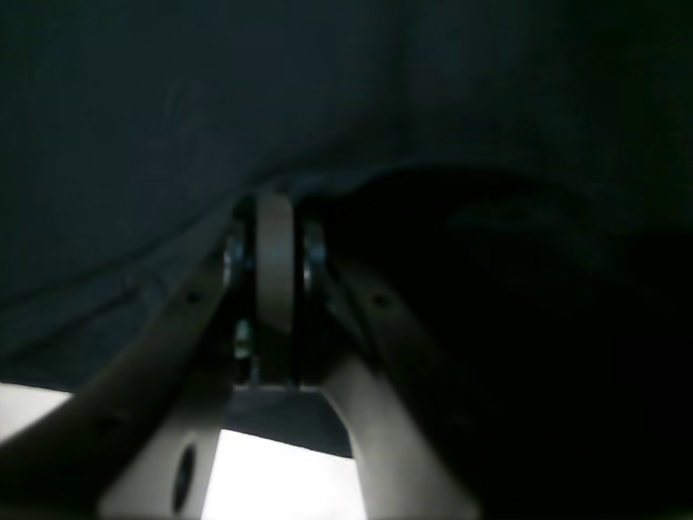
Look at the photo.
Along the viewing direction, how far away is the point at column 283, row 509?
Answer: 19.6 centimeters
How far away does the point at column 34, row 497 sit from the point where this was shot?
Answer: 4.2 centimeters
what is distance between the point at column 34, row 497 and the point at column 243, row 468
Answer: 17.8 centimeters
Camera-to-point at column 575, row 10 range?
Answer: 11.7 centimeters
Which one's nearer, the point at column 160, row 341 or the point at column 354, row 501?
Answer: The point at column 160, row 341
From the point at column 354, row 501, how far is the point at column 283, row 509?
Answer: 4.3 centimeters
